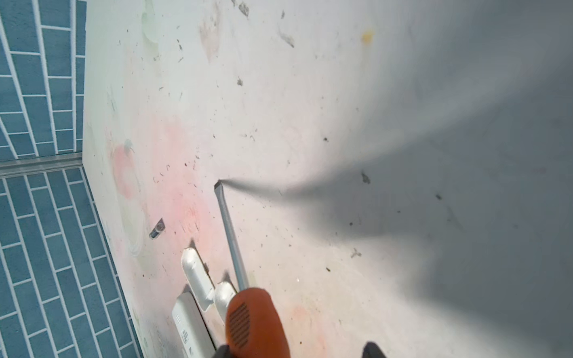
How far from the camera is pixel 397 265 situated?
10.2 cm

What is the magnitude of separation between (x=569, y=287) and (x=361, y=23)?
0.312ft

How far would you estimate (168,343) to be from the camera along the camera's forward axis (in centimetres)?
44.7

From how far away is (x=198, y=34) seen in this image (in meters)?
0.18

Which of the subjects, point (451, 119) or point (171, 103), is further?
point (171, 103)

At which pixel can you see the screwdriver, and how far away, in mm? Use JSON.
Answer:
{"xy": [260, 342], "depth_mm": 82}

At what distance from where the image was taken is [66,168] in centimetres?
83.0

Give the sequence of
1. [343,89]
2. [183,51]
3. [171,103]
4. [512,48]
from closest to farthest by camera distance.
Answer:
[512,48], [343,89], [183,51], [171,103]

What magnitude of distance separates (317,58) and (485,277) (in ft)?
0.31

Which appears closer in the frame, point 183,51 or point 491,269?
point 491,269

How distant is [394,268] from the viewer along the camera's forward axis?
103 mm

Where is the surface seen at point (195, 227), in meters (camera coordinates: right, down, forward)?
(-0.083, 0.043, 0.251)

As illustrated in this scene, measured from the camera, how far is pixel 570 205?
64mm

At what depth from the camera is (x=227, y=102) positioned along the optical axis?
0.17 metres

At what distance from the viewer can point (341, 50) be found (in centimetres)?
10.6

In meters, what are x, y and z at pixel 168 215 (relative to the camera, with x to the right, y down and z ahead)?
(-0.129, 0.040, 0.303)

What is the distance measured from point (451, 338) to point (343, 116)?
8.5 cm

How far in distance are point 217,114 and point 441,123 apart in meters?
0.14
